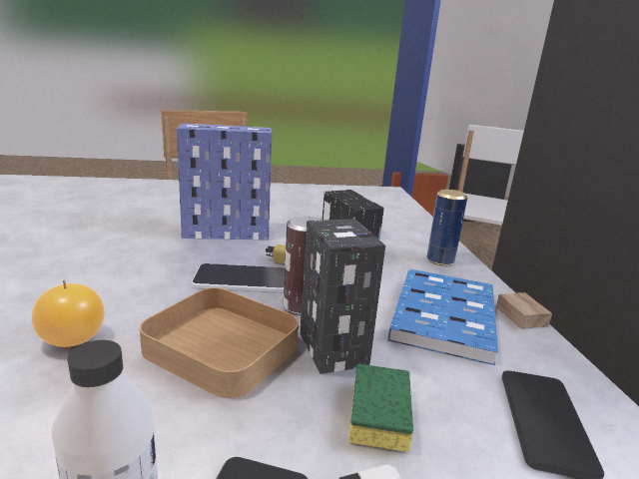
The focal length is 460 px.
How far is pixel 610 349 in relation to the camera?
3.360 ft

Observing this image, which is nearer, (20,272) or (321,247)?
(321,247)

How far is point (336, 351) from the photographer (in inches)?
20.94

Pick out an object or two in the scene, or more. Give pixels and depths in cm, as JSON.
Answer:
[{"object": "phone", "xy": [240, 277], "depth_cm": 73.2}, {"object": "book", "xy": [446, 316], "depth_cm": 64.1}, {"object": "box", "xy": [340, 292], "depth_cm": 50.2}]

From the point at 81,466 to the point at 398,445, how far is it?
0.907 ft

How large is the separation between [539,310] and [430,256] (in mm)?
229

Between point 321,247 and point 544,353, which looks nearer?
point 321,247

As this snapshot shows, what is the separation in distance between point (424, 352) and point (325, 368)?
140 mm

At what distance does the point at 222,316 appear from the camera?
2.074 ft

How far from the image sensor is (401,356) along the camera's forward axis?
0.580 m

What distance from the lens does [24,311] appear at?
616 mm

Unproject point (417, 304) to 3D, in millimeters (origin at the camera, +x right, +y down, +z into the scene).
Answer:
(143, 95, 667)

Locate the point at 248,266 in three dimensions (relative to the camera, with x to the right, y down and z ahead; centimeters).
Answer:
(-12.0, 4.6, 77.1)

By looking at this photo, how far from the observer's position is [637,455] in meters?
0.455

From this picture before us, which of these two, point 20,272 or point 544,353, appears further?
point 20,272

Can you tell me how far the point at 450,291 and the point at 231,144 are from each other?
458mm

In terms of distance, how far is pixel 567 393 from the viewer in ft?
1.717

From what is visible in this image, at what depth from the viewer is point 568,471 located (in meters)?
0.423
